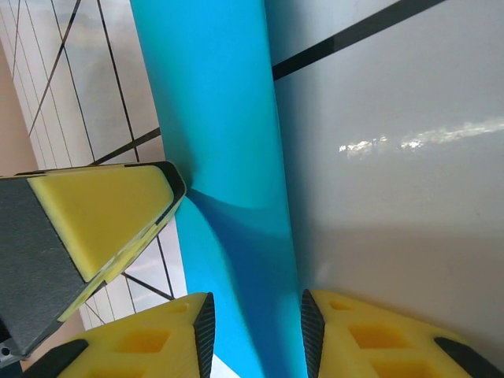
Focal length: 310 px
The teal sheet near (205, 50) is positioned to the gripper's left.
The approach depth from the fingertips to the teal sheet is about 4.8 centimetres.
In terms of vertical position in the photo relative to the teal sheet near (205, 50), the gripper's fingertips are further down.
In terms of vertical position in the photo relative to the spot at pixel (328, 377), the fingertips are further up.
